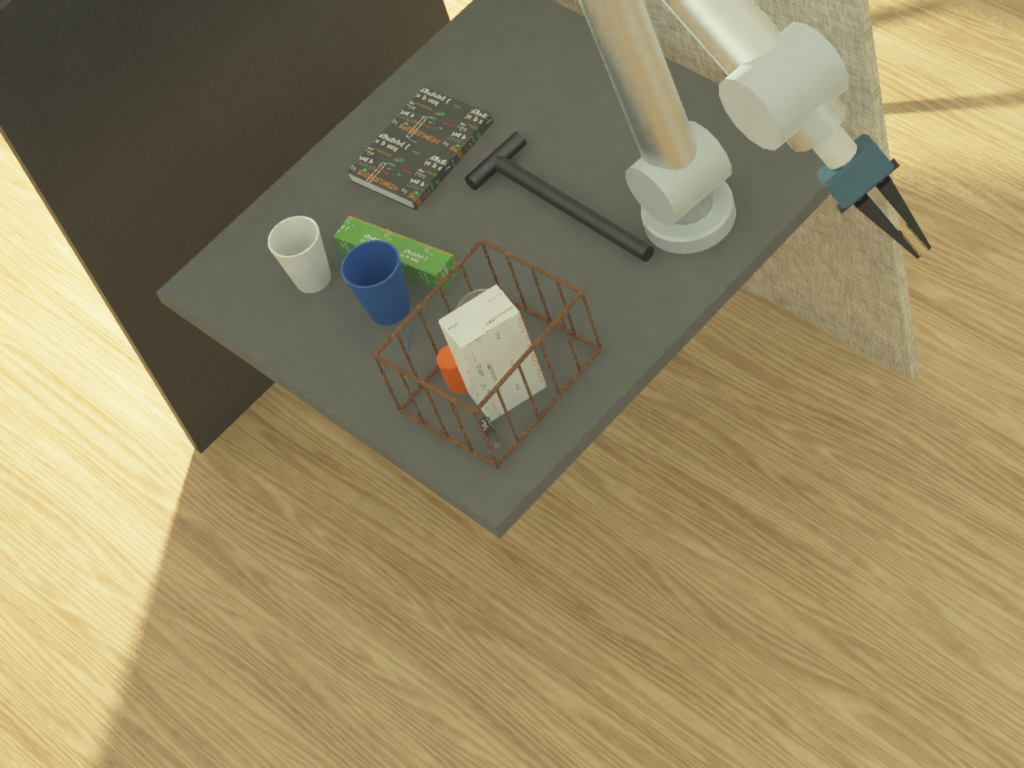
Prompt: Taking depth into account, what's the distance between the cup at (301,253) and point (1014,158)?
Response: 1.42 meters

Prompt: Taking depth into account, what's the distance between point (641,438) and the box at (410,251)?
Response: 0.70 meters

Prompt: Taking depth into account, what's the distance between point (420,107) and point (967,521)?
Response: 1.09 meters

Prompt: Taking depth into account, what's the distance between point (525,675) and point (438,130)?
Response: 0.88 meters

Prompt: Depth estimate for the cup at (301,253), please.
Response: 3.18 meters

